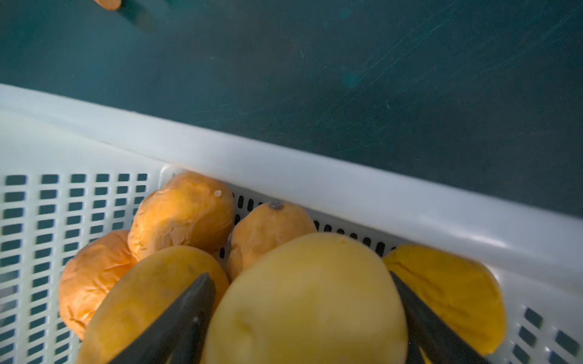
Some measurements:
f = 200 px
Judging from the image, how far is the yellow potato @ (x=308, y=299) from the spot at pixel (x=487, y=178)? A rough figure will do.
Around 5 inches.

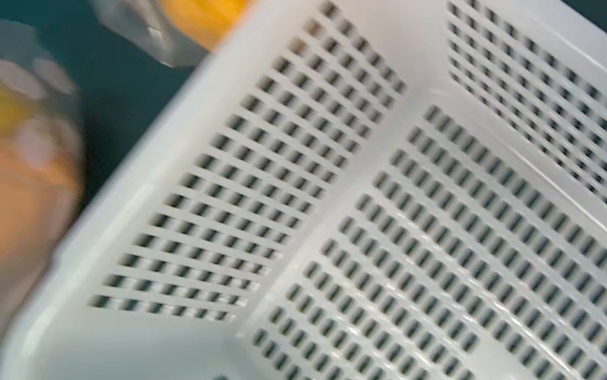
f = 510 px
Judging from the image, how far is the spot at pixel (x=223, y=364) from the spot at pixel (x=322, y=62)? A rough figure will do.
Around 7 inches.

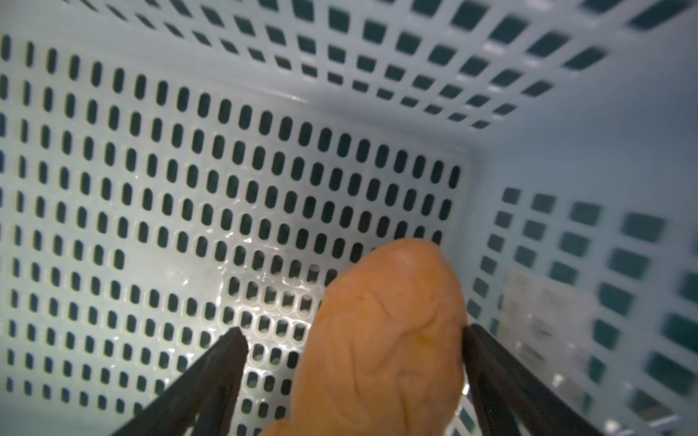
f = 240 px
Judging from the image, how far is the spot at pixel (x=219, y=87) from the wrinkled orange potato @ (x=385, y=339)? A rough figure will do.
Around 5 inches.

